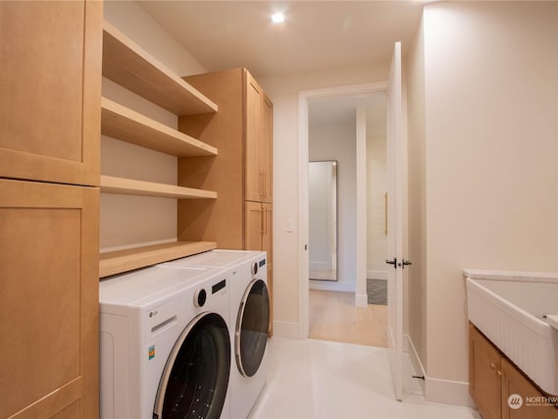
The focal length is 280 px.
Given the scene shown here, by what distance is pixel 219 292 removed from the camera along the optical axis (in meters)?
1.28

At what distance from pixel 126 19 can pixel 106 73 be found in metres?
0.47

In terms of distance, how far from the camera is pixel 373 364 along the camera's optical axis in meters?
2.34

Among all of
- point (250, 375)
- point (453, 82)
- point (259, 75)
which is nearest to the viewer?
point (250, 375)

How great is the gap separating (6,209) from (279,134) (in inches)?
95.0

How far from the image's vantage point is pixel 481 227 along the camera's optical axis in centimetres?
185

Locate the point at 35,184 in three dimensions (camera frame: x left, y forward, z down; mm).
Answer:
(662, 741, -67)

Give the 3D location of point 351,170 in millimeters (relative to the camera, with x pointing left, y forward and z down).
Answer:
(-1165, 4639, -635)

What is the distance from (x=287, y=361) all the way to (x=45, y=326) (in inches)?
77.5

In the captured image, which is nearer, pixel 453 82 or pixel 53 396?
pixel 53 396

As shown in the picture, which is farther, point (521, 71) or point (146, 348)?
point (521, 71)

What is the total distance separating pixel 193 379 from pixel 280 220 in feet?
6.12

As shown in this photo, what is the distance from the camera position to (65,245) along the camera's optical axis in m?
0.82

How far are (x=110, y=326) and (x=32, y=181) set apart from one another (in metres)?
0.49

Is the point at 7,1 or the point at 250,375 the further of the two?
the point at 250,375

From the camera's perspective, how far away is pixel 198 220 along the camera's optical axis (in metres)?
2.21

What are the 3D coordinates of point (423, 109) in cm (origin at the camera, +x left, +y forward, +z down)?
(-98, 198, -68)

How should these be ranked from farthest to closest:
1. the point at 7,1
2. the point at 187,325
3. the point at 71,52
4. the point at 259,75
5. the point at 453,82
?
the point at 259,75
the point at 453,82
the point at 187,325
the point at 71,52
the point at 7,1

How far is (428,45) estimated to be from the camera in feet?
6.29

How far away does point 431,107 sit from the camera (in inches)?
75.0

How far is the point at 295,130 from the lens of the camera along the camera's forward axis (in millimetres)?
2828

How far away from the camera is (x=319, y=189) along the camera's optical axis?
4.73 m

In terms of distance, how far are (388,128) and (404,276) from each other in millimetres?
1307
